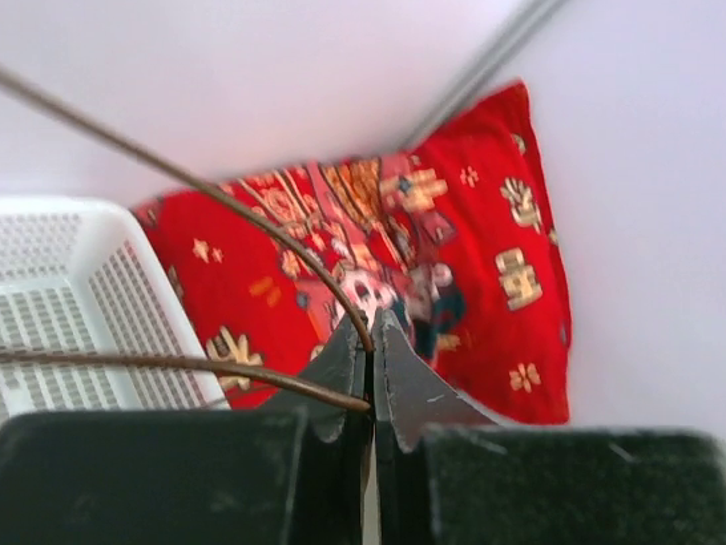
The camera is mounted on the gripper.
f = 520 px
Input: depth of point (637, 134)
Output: I'd estimate 0.676 meters.
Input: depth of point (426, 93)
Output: I'd estimate 0.790 meters.
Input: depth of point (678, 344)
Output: I'd estimate 0.690 meters.
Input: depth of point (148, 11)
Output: I'd estimate 0.429 meters.
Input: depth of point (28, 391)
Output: I'd estimate 0.499 meters.
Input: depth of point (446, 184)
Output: I'd estimate 0.725 meters.
